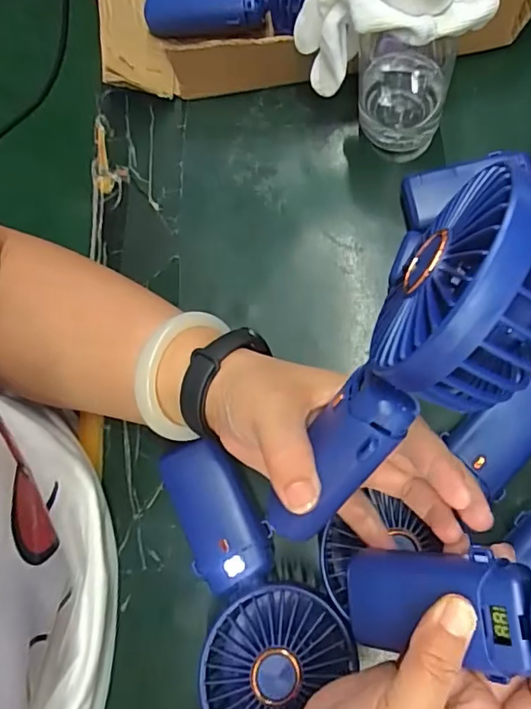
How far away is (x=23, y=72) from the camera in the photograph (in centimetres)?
133.2

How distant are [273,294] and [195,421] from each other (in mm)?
128

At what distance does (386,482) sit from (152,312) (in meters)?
0.17

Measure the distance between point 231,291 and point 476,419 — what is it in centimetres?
19.8

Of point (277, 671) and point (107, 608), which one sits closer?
point (277, 671)

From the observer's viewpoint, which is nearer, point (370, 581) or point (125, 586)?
point (370, 581)

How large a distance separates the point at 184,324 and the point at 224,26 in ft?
0.82

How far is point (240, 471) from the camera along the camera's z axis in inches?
14.40

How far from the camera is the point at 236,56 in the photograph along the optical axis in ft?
1.24

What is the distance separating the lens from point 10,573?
0.850 feet

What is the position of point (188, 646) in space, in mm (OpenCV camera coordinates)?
(-44, 180, 357)

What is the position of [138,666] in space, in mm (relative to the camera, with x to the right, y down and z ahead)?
(-76, 194, 364)

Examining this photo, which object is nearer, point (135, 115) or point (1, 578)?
point (1, 578)

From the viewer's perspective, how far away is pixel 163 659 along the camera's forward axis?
36.1cm

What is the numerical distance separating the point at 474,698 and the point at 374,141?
0.36 m

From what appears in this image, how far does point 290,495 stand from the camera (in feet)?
0.74

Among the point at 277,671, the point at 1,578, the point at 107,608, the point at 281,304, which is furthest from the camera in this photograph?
the point at 281,304

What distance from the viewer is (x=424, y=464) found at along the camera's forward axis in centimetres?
22.8

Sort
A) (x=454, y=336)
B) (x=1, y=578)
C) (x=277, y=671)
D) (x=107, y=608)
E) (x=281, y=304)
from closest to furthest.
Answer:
(x=454, y=336)
(x=1, y=578)
(x=277, y=671)
(x=107, y=608)
(x=281, y=304)

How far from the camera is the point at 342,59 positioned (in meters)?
0.31

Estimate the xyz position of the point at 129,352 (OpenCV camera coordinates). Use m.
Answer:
(-0.075, -0.003, 0.318)

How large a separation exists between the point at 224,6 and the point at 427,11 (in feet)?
0.64

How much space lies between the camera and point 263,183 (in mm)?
406
